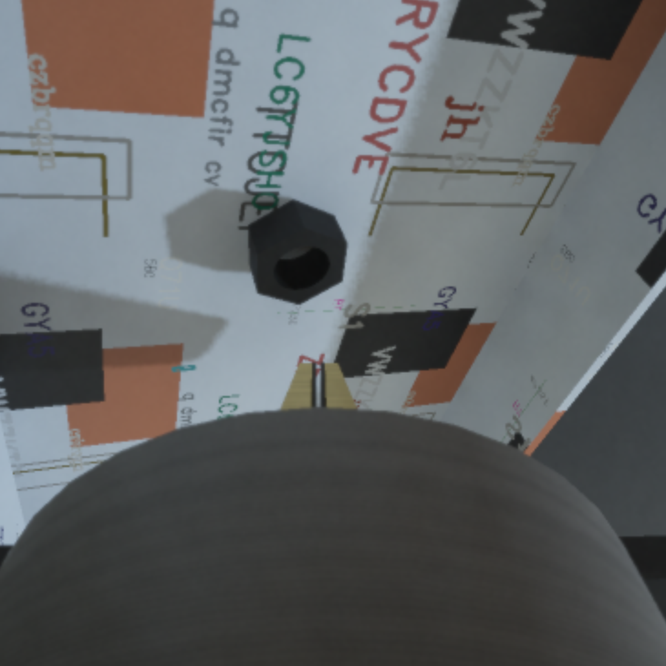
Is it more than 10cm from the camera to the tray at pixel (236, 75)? Nope.
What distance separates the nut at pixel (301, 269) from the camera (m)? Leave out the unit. 0.108
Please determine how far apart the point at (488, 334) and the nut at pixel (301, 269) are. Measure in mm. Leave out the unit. 63
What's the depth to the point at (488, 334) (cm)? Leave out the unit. 15.0
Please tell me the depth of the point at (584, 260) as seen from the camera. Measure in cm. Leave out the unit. 11.8
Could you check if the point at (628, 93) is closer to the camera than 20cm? Yep.
